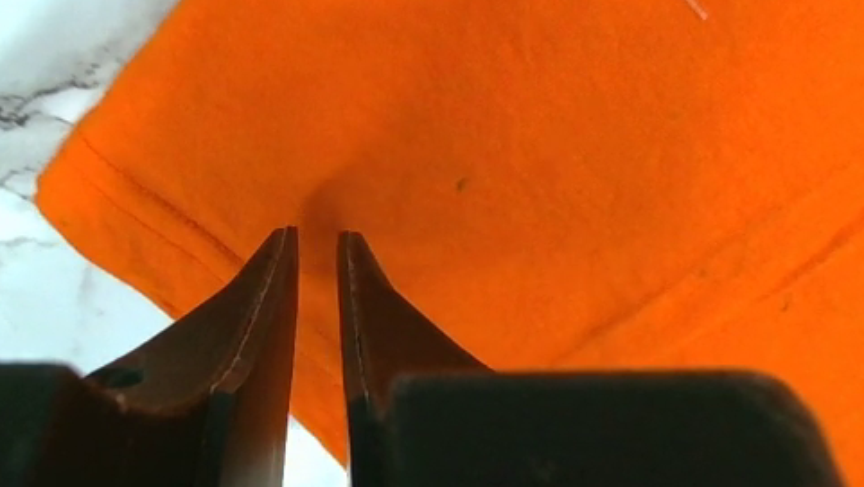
1. What horizontal direction in the frame should the orange fabric seen at x=444, y=54 be shifted so that it lines up with the gripper?
Left
2. Would a 4 centimeters advance of the gripper push its fingertips past the spot where they're even with the orange fabric seen at x=444, y=54? Yes or no?
Yes
